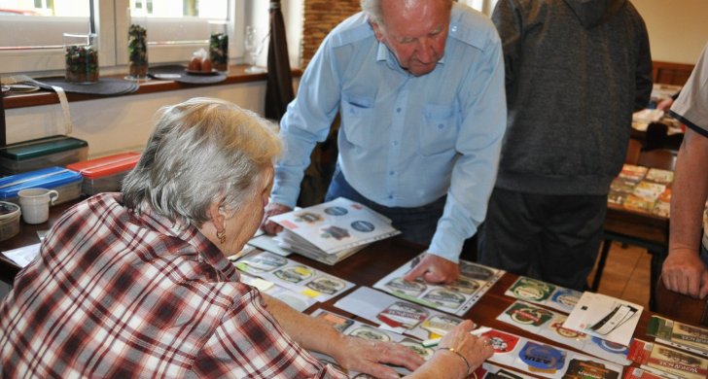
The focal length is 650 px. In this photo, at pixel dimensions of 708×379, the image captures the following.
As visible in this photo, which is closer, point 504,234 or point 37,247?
point 37,247

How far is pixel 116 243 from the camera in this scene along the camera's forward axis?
3.37 ft

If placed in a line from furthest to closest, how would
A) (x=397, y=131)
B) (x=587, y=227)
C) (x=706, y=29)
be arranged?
(x=706, y=29)
(x=587, y=227)
(x=397, y=131)

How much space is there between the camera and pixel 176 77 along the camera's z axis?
8.57 ft

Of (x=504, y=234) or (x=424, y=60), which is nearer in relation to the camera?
(x=424, y=60)

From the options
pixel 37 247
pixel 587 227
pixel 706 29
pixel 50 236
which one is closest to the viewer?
pixel 50 236

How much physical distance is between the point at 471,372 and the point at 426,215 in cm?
90

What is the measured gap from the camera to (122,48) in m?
2.58

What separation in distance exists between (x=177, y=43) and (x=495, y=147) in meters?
1.65

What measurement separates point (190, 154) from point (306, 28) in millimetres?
2362

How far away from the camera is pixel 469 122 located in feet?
6.15

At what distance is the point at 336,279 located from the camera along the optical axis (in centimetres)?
166

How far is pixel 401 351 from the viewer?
131cm

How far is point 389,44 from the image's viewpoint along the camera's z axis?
1.75 m

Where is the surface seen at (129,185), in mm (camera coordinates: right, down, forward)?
(-381, -7, 1098)

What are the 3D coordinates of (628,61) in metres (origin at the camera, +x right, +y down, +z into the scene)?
(0.99, -0.46, 2.32)

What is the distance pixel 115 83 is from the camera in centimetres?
239

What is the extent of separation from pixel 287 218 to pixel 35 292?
892 mm

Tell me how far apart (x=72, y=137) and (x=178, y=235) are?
1352 millimetres

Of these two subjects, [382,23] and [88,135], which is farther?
[88,135]

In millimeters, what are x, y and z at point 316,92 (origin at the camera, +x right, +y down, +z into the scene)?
(-117, -302, 2020)

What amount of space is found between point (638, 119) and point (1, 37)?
362 centimetres

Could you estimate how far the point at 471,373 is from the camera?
129 centimetres
